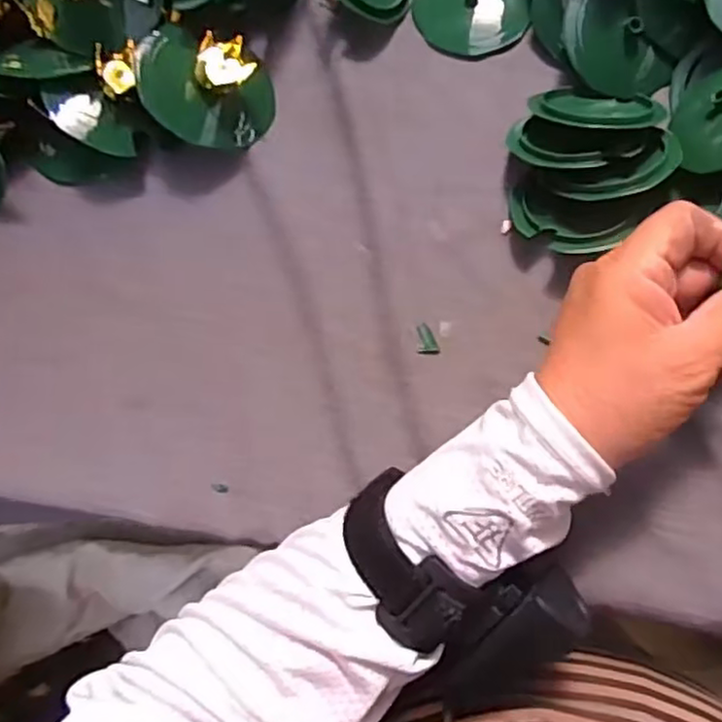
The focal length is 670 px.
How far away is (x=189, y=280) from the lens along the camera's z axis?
39.3 centimetres

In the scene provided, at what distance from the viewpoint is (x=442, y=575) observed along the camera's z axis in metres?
0.270

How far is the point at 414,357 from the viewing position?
0.356 meters

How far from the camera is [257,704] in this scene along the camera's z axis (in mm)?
283

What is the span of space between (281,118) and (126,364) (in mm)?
165

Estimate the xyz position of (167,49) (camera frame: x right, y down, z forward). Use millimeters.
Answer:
(-104, -179, 391)

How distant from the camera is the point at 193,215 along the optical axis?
1.335 ft

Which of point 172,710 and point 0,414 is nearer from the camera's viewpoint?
point 172,710

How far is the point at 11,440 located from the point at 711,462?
367mm

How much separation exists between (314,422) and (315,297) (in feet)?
0.221

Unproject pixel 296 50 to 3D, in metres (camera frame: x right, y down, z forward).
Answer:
(-0.036, -0.198, 0.419)

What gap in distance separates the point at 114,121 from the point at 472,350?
251mm

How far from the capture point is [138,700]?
295 mm

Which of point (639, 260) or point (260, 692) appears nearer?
point (639, 260)

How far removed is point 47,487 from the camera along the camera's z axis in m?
0.397

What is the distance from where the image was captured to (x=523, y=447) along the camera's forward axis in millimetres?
258

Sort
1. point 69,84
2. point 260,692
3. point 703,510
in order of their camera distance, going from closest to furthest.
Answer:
point 260,692
point 703,510
point 69,84

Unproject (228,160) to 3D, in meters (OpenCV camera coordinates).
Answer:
(-0.072, -0.121, 0.408)

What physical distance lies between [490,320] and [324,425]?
0.337 feet

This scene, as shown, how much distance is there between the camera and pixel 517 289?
1.167 feet

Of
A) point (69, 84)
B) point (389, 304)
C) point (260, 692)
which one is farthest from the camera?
point (69, 84)

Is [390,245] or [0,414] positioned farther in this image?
[0,414]

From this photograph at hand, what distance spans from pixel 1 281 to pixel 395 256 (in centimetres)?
22.7
